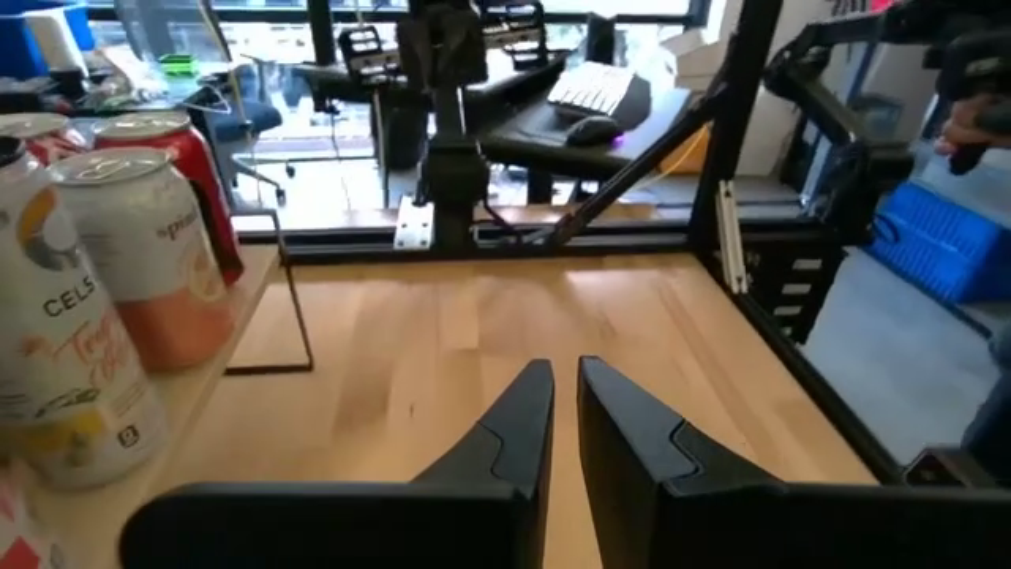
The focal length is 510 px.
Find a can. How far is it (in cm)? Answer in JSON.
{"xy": [124, 190], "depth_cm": 25.4}
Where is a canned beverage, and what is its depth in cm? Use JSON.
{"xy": [82, 418], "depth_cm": 22.4}
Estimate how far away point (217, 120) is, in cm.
200.3
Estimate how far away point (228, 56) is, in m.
2.208
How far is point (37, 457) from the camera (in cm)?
22.7
